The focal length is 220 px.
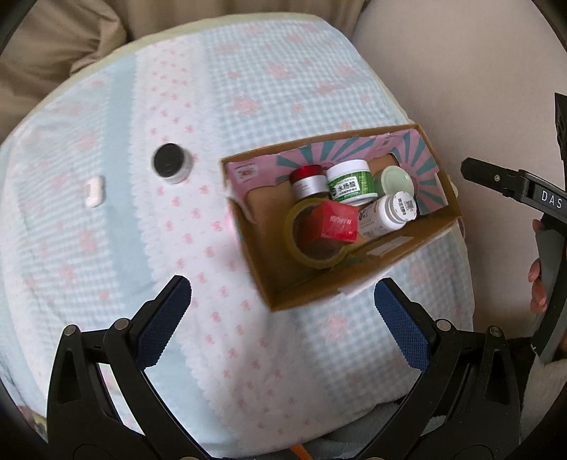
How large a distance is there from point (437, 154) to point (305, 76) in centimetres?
46.0

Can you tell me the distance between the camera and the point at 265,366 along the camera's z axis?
0.891 feet

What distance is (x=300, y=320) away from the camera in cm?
29.6

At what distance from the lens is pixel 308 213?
0.290 metres

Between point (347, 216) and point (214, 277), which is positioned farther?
point (214, 277)

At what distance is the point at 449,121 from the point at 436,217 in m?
0.372

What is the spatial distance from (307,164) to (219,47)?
1.353 ft

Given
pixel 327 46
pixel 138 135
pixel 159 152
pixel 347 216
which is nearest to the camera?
pixel 347 216

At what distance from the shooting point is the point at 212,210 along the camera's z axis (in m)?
0.324

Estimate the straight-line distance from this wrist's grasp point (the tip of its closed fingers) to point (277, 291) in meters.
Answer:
0.182

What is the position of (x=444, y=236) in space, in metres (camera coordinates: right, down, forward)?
(0.327, 0.035, 0.350)

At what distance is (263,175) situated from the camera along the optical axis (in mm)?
303

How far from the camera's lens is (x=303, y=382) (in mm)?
268

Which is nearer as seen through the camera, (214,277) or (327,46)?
(214,277)

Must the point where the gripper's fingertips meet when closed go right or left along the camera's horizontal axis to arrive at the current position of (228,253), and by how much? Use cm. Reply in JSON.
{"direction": "left", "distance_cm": 8.0}

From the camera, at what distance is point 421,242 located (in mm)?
229

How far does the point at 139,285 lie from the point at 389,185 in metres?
0.426

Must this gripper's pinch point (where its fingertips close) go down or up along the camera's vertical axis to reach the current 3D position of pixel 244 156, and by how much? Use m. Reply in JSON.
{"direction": "up", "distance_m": 0.109}

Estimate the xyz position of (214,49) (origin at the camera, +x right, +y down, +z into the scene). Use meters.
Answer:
(-0.172, -0.426, 0.402)

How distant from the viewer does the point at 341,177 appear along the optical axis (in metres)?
0.302

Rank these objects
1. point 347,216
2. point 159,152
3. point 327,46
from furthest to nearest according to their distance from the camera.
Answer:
1. point 327,46
2. point 159,152
3. point 347,216

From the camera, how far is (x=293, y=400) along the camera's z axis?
0.843 feet

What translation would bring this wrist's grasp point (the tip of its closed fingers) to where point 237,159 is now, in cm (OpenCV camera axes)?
(-5.3, -10.5, 11.5)

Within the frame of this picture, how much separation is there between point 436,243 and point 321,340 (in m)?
0.281

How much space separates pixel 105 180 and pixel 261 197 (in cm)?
30.7

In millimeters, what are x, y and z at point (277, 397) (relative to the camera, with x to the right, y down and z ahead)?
(-8, 281, 256)

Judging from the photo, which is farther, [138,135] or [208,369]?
[138,135]
